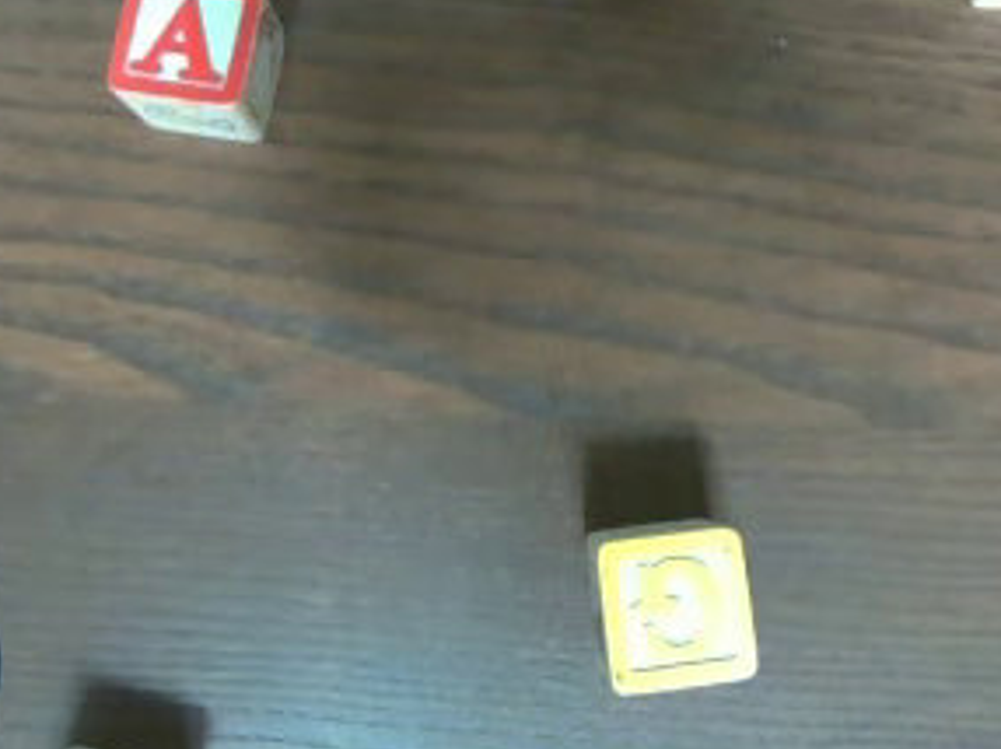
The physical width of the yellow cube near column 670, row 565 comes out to 2.9 cm.
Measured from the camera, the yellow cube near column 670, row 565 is 23.3 cm away.
